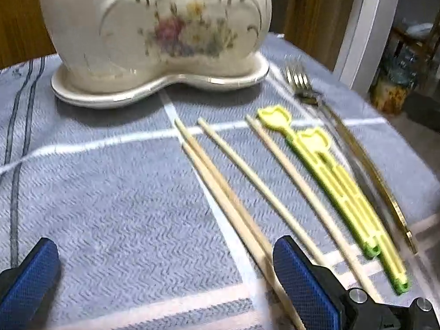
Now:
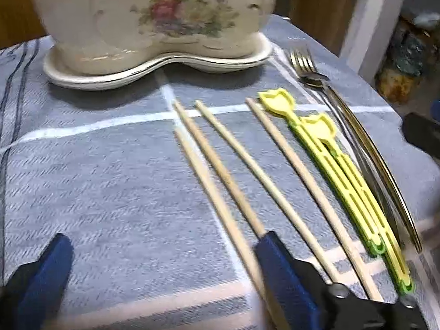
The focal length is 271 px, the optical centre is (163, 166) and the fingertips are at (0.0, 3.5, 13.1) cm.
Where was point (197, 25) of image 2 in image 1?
[199, 47]
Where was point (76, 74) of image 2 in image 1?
[83, 93]
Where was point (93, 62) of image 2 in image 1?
[100, 82]
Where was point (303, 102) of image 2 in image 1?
[299, 118]
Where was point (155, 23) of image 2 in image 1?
[160, 45]
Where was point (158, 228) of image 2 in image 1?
[167, 237]
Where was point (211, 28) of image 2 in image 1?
[211, 49]
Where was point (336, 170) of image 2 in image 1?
[332, 180]
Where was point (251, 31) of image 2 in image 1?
[249, 52]
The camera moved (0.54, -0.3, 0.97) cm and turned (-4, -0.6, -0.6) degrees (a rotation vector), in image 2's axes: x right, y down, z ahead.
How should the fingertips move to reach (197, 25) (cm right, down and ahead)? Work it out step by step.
In image 1: (199, 47)
Lens distortion: too large to triangulate
Estimated depth ≈ 16.0 cm
Right of the camera ≈ 2.3 cm
Down from the camera ≈ -9.3 cm
From the fingertips = (right, down, depth) - fingertips = (2.3, -9.3, 16.0) - (0.0, 3.5, 13.1) = (2.3, -12.8, 2.9) cm
Between the fingers? no
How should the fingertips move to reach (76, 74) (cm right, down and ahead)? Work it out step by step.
In image 1: (83, 93)
Lens distortion: too large to triangulate
Estimated depth ≈ 17.2 cm
Right of the camera ≈ -6.0 cm
Down from the camera ≈ -6.3 cm
From the fingertips = (right, down, depth) - fingertips = (-6.0, -6.3, 17.2) - (0.0, 3.5, 13.1) = (-6.0, -9.8, 4.1) cm
Between the fingers? no
